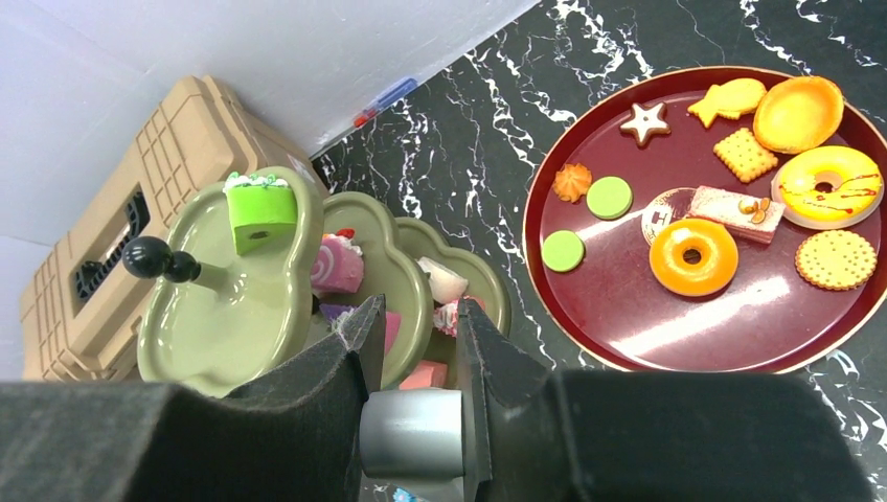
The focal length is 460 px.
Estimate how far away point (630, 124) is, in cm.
46.9
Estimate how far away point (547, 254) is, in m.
0.480
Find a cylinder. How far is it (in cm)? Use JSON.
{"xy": [411, 418], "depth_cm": 10.1}
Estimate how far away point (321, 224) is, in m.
0.329
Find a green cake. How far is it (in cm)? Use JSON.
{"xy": [263, 209], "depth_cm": 31.6}
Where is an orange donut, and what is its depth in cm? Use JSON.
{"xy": [694, 253], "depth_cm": 39.8}
